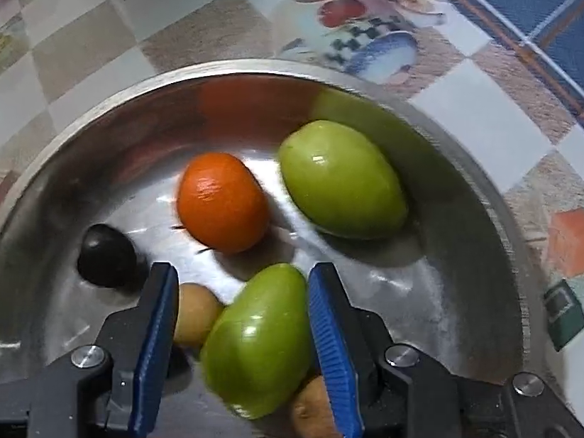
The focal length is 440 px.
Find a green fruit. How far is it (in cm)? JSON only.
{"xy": [338, 177], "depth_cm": 15.0}
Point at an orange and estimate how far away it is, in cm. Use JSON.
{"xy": [223, 209], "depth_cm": 15.8}
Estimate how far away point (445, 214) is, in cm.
15.0
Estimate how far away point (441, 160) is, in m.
0.14
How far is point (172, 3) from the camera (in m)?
0.26
